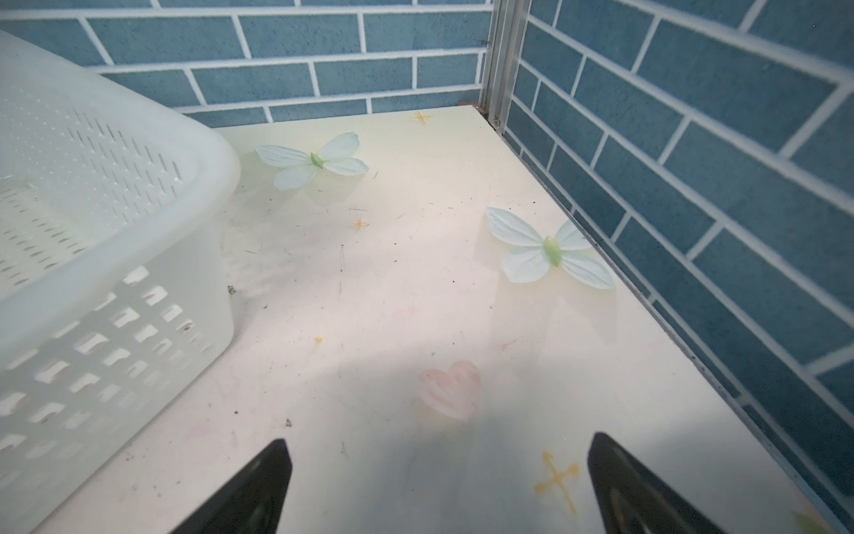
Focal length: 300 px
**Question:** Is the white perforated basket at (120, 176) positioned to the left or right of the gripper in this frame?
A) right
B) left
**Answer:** B

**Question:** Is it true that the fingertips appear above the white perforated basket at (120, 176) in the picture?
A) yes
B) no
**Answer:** B

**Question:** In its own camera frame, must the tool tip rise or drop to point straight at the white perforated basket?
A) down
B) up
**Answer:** B

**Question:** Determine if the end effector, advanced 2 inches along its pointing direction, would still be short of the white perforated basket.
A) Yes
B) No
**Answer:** A

